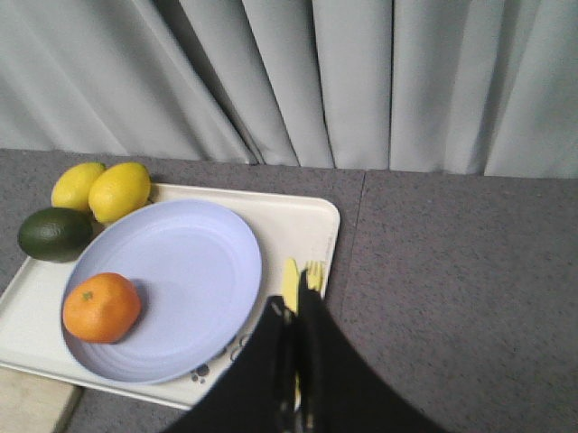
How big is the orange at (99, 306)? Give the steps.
True size ≈ 6.9 cm
Opposite edges: (78, 285), (126, 333)
Size in pixels = √((126 - 78)² + (333 - 285)²) = 68 px
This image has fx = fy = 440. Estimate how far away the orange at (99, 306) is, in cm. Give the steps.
Distance = focal length × true size / size in pixels = 440 × 6.9 / 68 = 44.6 cm
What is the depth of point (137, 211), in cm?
54.4
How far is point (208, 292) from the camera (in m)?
0.501
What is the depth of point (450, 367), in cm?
41.9
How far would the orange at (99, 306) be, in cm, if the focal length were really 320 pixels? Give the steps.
Distance = focal length × true size / size in pixels = 320 × 6.9 / 68 = 32.5 cm
